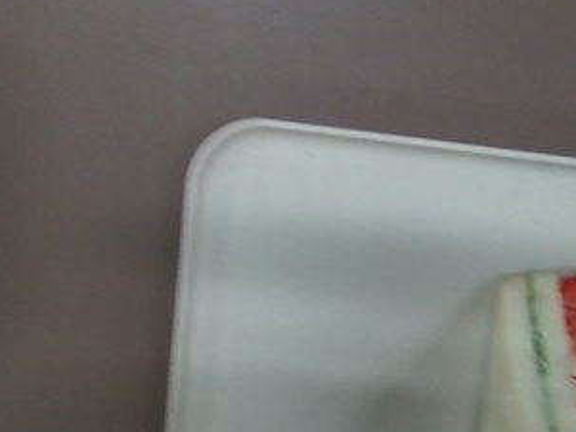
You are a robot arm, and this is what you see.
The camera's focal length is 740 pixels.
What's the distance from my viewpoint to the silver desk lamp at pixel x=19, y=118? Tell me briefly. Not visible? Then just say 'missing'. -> missing
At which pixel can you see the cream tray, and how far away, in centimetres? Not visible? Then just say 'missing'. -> x=328, y=367, 36.4 cm
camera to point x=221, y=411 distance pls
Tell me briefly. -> 37.1 cm, roughly.
